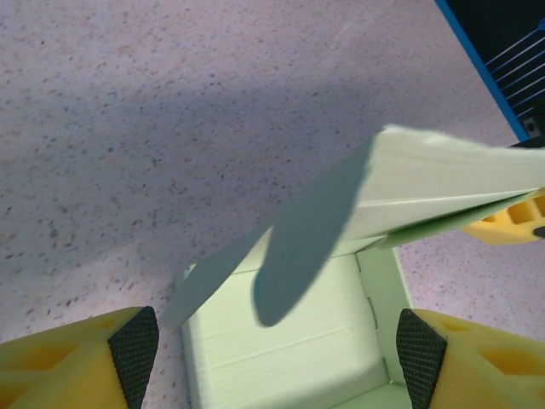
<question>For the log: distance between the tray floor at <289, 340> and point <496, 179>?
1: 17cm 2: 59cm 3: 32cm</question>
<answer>1</answer>
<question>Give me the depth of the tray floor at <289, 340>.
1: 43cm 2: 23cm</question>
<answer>2</answer>
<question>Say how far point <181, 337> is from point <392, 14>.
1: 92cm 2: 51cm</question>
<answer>2</answer>
